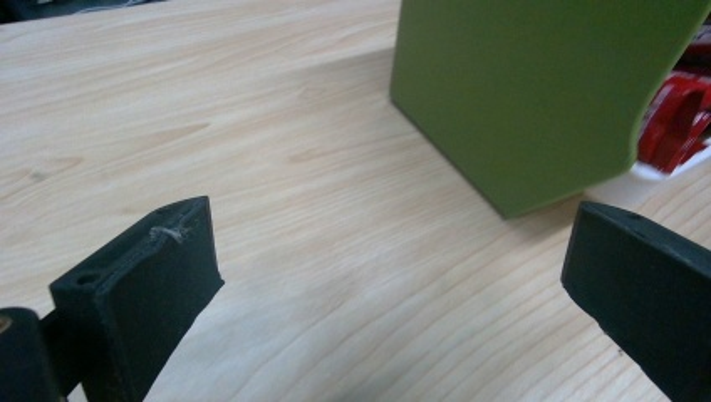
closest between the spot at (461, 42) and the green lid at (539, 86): green lid at (539, 86)
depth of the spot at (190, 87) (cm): 25.4
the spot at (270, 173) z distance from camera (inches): 8.2
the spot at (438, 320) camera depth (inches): 6.2
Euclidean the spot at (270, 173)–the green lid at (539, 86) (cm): 14.0
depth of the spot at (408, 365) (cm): 14.6
